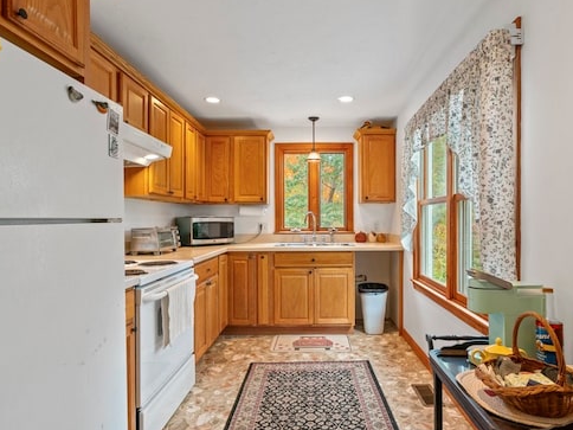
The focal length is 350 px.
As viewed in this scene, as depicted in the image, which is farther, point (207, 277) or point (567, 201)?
point (207, 277)

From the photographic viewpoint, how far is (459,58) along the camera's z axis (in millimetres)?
2093

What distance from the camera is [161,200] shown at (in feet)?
11.2

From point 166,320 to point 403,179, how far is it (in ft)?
7.74

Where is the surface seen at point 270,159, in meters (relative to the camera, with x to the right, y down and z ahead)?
(-0.18, -0.68, 4.30)

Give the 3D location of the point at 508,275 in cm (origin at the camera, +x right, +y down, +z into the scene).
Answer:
(97, 26, 145)

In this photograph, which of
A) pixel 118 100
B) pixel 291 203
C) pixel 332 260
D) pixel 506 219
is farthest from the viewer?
pixel 291 203

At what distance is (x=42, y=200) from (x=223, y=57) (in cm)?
189

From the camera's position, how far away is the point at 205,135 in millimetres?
4034

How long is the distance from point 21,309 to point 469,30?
93.9 inches

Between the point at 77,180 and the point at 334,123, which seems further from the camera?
the point at 334,123

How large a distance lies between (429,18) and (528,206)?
1.21 m

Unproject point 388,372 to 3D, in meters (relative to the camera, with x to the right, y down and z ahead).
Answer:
(0.80, 1.23, 2.65)

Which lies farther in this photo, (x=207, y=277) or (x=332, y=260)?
(x=332, y=260)

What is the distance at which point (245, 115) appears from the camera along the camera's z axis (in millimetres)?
3947

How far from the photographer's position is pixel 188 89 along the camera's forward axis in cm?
317

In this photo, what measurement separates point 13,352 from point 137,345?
1005 mm

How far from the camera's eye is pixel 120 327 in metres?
1.34

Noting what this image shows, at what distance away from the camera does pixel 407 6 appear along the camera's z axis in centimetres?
183

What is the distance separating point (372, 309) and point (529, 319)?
249 cm

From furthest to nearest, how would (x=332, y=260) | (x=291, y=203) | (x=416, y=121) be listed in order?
1. (x=291, y=203)
2. (x=332, y=260)
3. (x=416, y=121)

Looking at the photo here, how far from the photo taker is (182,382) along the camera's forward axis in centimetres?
234

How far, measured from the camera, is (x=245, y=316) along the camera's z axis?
11.9ft
